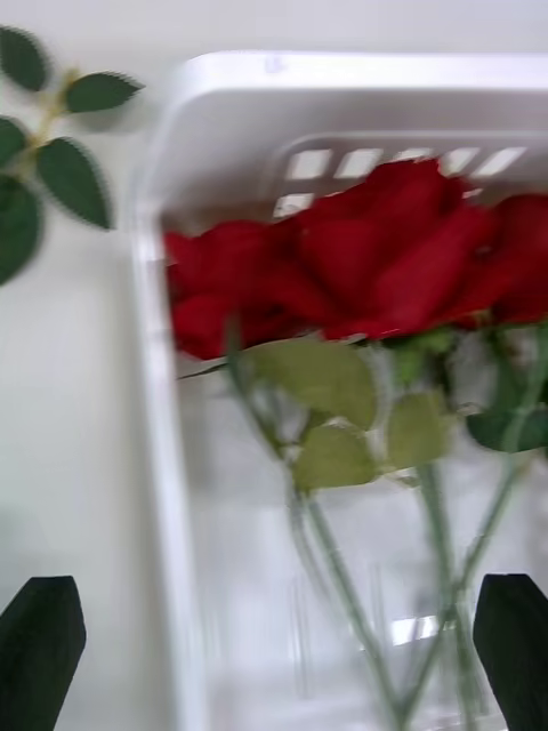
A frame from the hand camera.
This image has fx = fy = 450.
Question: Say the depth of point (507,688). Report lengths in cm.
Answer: Close to 8.6 centimetres.

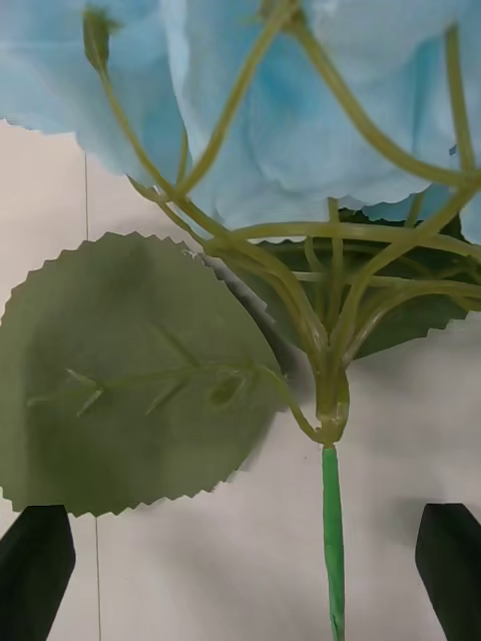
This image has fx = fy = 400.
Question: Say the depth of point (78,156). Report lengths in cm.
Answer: Close to 14.1 centimetres.

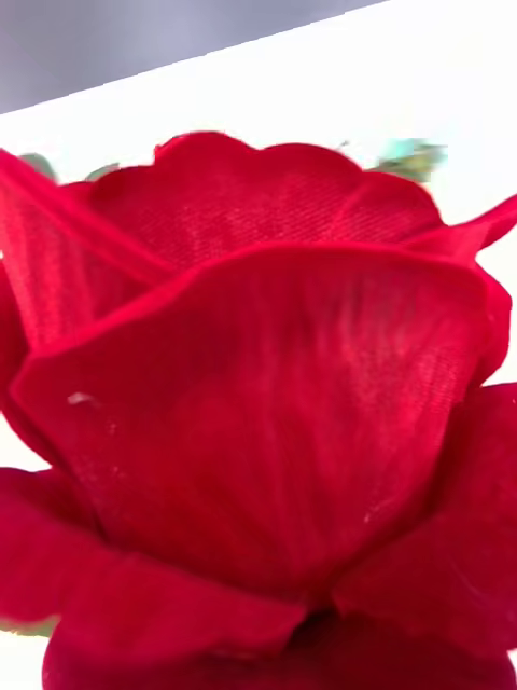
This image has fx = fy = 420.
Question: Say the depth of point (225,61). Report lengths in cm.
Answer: Close to 44.5 centimetres.

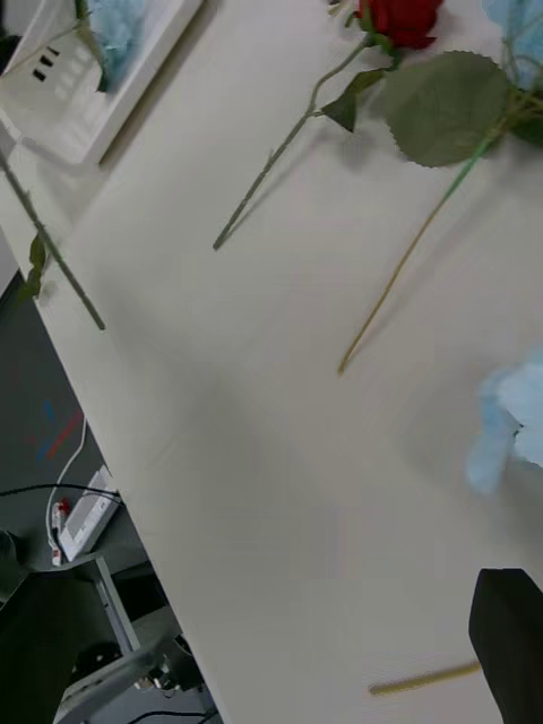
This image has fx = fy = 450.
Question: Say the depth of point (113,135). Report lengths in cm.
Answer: Close to 66.5 centimetres.

